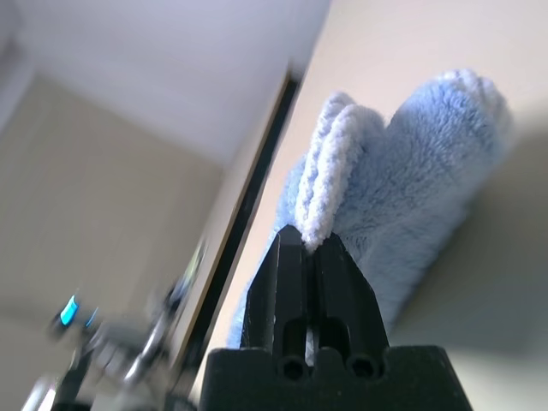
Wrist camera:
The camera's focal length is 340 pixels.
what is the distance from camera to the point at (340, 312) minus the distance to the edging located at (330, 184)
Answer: Just about -32 mm.
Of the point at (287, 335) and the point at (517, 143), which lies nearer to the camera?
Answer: Going with the point at (287, 335).
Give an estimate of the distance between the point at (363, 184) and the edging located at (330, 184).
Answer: 19 mm
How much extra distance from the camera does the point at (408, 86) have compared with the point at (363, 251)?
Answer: 154 mm farther.
